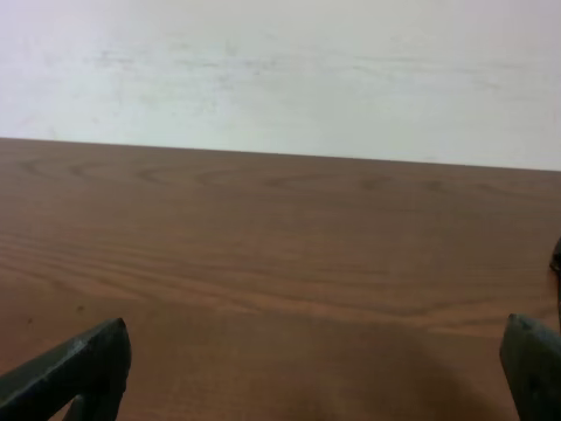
**Measure pixel x=80, y=57 to the pale wall at x=316, y=70, straight line.**
~375 millimetres

**Please compare pixel x=123, y=55 and pixel x=215, y=212 and say which is nearer to the camera.**
pixel x=215, y=212

**What's the camera's distance to pixel x=120, y=85?**
~627 millimetres

**The pale wall at x=316, y=70 and pixel x=329, y=390: which of them is farther from the lens?**
the pale wall at x=316, y=70

